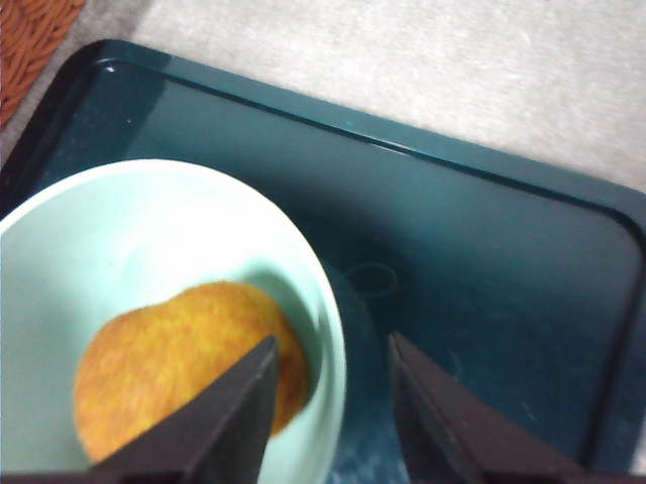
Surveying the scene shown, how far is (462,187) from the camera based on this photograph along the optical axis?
17.4cm

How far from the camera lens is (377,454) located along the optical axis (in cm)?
15.7

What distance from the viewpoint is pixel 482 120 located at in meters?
0.183

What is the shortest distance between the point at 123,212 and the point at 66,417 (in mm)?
76

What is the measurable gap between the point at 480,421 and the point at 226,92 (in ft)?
0.553

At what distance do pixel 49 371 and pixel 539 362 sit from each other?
16.9 cm

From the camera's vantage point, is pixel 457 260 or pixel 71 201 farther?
pixel 457 260

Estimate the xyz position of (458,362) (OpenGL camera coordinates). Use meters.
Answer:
(0.045, -0.043, -0.160)

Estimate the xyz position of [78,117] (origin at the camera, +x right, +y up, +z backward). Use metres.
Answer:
(-0.116, 0.057, -0.209)

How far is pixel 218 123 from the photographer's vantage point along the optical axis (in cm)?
19.8

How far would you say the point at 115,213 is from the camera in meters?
0.154

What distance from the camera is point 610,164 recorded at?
171 mm

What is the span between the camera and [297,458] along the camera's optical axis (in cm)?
13.4

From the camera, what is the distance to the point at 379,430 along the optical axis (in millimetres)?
158

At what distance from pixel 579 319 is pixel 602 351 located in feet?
0.040

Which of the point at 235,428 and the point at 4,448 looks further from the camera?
the point at 4,448

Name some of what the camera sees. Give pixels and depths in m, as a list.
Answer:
- plate (485, 262): 0.166 m
- teal bowl (122, 232): 0.161 m
- golden oval fruit (173, 364): 0.129 m
